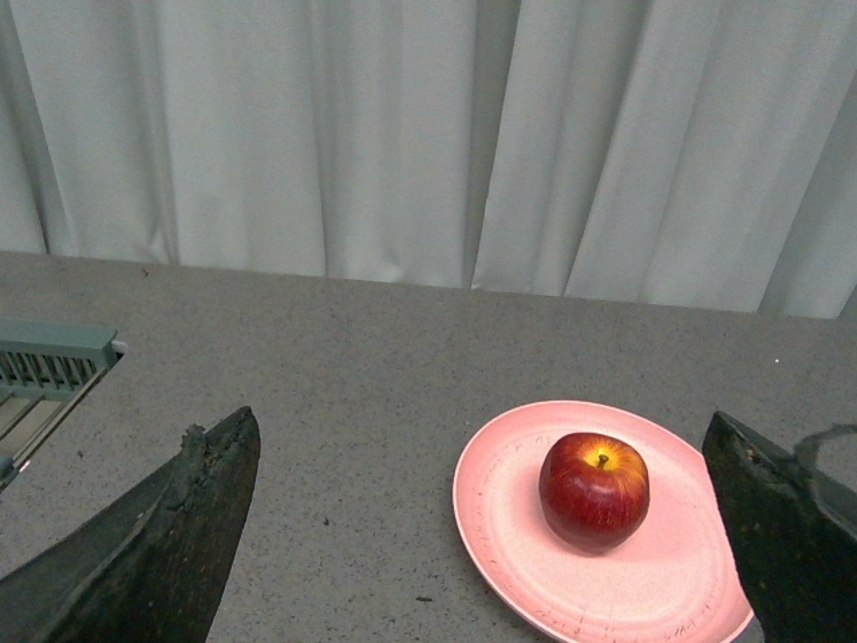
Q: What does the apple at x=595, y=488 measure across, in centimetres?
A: 7.4 centimetres.
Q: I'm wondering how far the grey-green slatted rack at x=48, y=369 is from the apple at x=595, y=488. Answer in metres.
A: 0.599 metres.
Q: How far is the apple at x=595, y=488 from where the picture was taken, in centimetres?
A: 35.8 centimetres.
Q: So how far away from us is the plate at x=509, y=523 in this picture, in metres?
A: 0.407 metres.
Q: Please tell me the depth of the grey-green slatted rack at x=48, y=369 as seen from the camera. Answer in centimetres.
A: 60.3 centimetres.
